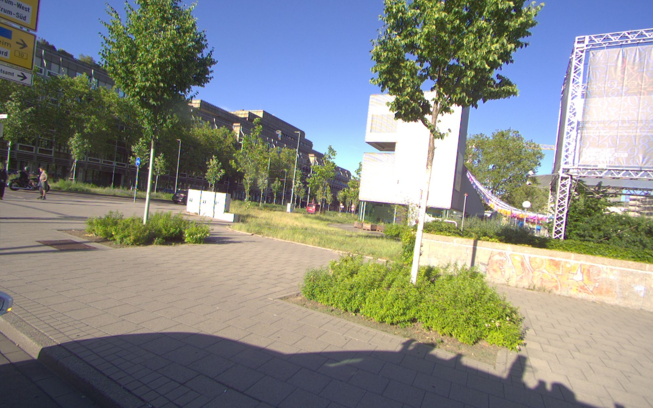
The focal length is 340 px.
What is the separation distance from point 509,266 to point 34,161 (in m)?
69.4

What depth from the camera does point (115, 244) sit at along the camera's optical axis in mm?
7435

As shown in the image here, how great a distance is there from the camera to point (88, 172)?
6658 centimetres

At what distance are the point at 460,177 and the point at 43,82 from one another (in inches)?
2163

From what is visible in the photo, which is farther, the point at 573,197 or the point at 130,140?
the point at 130,140

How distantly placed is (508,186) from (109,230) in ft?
229

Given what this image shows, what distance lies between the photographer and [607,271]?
7.05m

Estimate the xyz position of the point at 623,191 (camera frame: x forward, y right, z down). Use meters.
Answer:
(15.71, 13.82, -0.97)

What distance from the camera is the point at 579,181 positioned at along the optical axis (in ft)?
49.5

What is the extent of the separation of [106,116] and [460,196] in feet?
174

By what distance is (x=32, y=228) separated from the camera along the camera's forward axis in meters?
8.30

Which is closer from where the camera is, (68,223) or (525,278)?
(525,278)

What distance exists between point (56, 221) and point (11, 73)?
4028 mm

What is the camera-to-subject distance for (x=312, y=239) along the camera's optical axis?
11.1m

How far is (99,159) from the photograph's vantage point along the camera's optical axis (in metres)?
62.4

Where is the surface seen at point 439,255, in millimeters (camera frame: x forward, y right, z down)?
(8721, 2909, 1067)

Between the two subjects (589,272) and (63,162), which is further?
(63,162)

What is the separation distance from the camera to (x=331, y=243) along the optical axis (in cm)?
1114

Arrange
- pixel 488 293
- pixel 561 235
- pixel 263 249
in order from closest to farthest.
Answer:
1. pixel 488 293
2. pixel 263 249
3. pixel 561 235

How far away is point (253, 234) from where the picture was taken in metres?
11.9

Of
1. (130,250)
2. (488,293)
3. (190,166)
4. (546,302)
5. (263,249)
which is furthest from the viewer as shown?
(190,166)

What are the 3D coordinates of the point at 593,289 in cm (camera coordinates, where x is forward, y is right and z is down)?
(715, 567, 156)

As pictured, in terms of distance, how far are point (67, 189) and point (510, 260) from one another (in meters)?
30.9
